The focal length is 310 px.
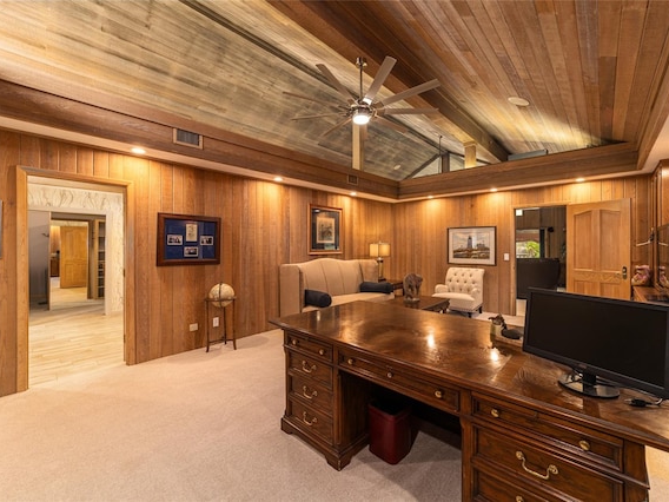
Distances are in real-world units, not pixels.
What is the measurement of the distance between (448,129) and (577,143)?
2521 millimetres

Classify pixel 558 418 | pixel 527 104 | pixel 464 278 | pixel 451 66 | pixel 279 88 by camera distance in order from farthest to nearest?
pixel 464 278, pixel 279 88, pixel 527 104, pixel 451 66, pixel 558 418

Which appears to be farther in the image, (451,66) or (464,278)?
(464,278)

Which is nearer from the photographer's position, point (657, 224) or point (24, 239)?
point (24, 239)

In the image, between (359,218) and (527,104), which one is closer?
(527,104)

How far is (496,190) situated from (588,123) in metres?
1.96

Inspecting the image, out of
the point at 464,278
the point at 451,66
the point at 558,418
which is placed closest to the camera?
the point at 558,418

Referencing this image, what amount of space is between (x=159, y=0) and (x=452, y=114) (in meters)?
3.77

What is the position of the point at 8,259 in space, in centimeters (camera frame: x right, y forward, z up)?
(-316, 312, -9)

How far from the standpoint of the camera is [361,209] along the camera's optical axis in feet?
22.8

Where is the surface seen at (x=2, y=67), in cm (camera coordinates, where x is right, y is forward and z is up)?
(-273, 265, 151)

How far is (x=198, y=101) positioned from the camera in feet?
15.5

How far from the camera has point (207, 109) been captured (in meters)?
4.91

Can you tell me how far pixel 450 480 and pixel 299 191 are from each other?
4.75 meters

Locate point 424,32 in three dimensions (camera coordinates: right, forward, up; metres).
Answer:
(0.78, 2.62, 1.88)

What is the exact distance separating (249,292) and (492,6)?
445cm

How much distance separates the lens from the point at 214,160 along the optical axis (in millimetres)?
4049

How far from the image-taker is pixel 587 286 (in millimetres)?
4903

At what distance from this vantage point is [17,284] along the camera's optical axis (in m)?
3.16

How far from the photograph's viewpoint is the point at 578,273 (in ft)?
16.3

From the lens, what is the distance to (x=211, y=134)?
3966 millimetres

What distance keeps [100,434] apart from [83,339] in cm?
307

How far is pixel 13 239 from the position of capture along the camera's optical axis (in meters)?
3.14
